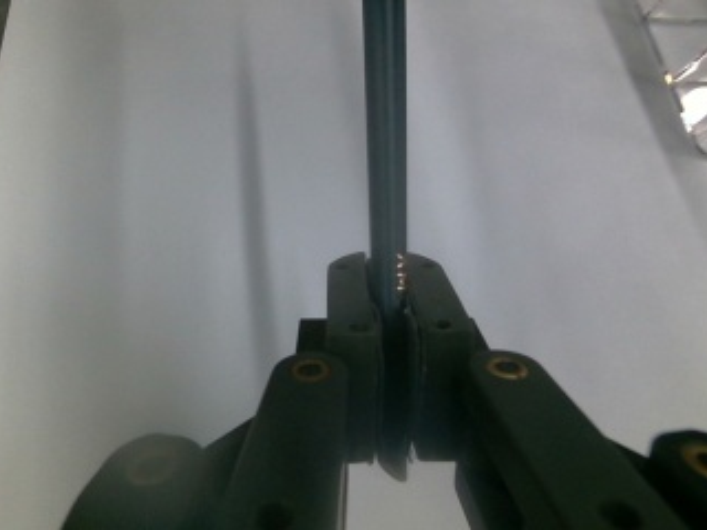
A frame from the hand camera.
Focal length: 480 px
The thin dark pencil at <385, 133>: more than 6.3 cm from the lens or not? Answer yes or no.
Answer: Yes
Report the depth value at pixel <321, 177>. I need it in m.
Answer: Approximately 0.195 m
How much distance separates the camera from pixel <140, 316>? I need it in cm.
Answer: Approximately 16.6 cm
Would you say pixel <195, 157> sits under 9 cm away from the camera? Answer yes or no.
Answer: No
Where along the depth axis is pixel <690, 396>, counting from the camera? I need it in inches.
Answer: Approximately 7.2 in
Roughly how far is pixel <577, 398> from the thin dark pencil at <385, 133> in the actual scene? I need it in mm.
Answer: Approximately 142 mm
